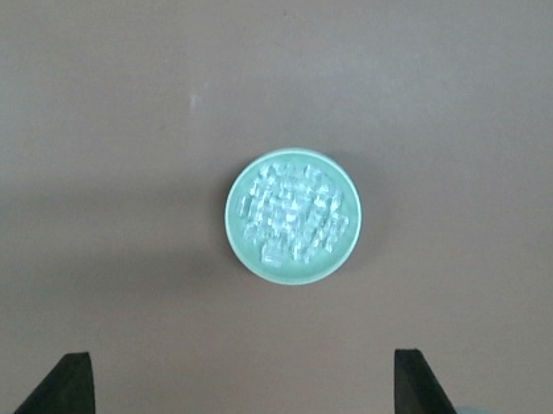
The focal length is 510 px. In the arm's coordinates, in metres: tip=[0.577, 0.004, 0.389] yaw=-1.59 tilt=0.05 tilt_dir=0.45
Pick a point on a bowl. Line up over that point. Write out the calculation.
Bowl: pixel (238, 236)
Spot straight below the gripper: (271, 205)
Offset right in the picture ≈ -0.034 m
Offset up in the picture ≈ -0.030 m
Picture right, in the arm's axes = (cos(yaw), sin(yaw)) = (cos(-1.59), sin(-1.59)) = (-0.019, -1.000)
Picture up, in the arm's axes = (-sin(yaw), cos(yaw)) = (1.000, -0.019)
Move = offset right × picture right + offset up × picture up = -0.034 × (-0.019, -1.000) + (-0.030) × (1.000, -0.019) = (-0.029, 0.035) m
Target = tip + move = (0.577, 0.004) + (-0.029, 0.035) = (0.548, 0.039) m
Length of the move = √((-0.029)² + 0.035²) = 0.045 m
Lined up already (within 0.02 m)? 0.045 ≥ 0.02, so no
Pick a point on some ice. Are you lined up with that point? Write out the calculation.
Ice: pixel (291, 210)
Spot straight below the gripper: (271, 205)
Offset right in the picture ≈ 0.020 m
Offset up in the picture ≈ -0.006 m
Picture right, in the arm's axes = (cos(yaw), sin(yaw)) = (cos(-1.59), sin(-1.59)) = (-0.019, -1.000)
Picture up, in the arm's axes = (-sin(yaw), cos(yaw)) = (1.000, -0.019)
Move = offset right × picture right + offset up × picture up = 0.020 × (-0.019, -1.000) + (-0.006) × (1.000, -0.019) = (-0.006, -0.020) m
Target = tip + move = (0.577, 0.004) + (-0.006, -0.020) = (0.571, -0.016) m
Length of the move = √((-0.006)² + (-0.020)²) = 0.021 m
Lined up (within 0.02 m)? 0.021 ≥ 0.02, so no
